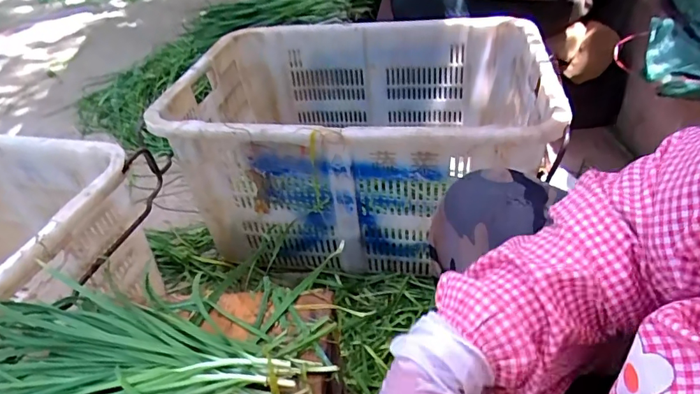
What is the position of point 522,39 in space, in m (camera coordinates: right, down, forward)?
(0.347, -0.316, 0.957)

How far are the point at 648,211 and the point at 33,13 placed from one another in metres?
2.748

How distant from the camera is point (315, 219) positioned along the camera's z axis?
83.1cm

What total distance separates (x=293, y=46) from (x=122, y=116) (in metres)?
0.691

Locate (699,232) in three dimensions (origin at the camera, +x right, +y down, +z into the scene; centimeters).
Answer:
(17.1, 1.7, 23.2)

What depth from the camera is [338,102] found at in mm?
1104

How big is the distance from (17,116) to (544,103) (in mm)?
1635

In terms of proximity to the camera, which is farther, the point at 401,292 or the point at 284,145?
the point at 401,292

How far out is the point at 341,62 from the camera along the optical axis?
3.421 feet

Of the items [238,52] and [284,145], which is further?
[238,52]

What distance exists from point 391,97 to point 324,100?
0.155 m

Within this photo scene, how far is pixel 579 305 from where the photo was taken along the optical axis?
303mm

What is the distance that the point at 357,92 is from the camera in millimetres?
1087

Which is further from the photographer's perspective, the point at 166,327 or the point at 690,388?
the point at 166,327

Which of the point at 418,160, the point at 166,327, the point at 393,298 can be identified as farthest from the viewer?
the point at 393,298

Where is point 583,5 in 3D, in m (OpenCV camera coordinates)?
(0.535, -0.438, 1.088)

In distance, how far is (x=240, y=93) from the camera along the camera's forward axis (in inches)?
42.58

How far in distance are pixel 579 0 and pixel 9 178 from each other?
119.2 cm

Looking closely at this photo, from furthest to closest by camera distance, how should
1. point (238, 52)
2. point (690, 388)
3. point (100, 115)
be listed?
1. point (100, 115)
2. point (238, 52)
3. point (690, 388)

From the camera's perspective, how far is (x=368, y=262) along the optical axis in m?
0.883

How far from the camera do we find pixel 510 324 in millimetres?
285

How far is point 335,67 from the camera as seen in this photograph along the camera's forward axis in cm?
105.4

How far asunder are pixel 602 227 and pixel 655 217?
33 millimetres
